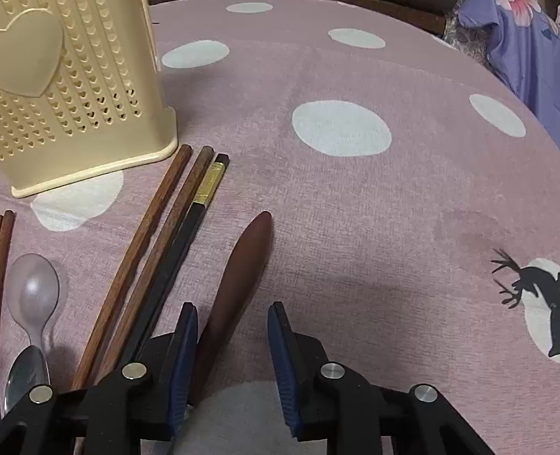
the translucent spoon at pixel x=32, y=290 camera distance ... 117mm
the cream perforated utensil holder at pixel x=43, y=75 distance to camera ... 114mm
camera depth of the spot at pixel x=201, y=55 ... 283mm
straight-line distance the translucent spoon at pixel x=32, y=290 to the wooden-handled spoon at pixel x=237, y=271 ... 104mm
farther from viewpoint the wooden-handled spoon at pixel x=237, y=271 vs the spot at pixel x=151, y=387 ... the wooden-handled spoon at pixel x=237, y=271
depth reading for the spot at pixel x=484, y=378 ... 114mm
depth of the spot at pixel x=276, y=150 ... 193mm
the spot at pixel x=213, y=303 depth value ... 132mm
